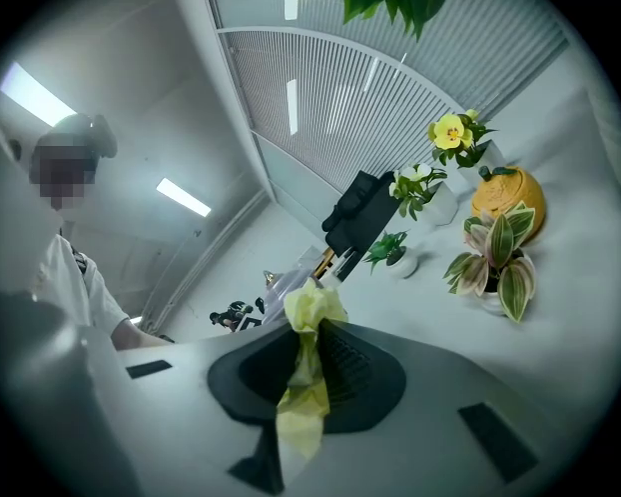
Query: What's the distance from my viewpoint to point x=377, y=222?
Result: about 87.8 centimetres
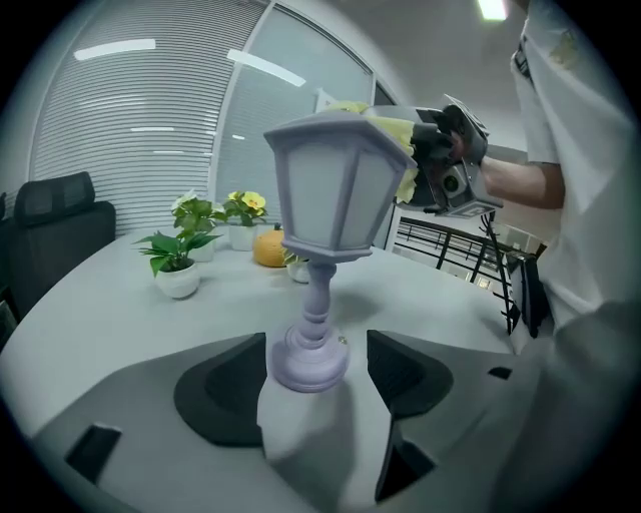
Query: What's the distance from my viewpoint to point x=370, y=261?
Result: about 44.5 centimetres
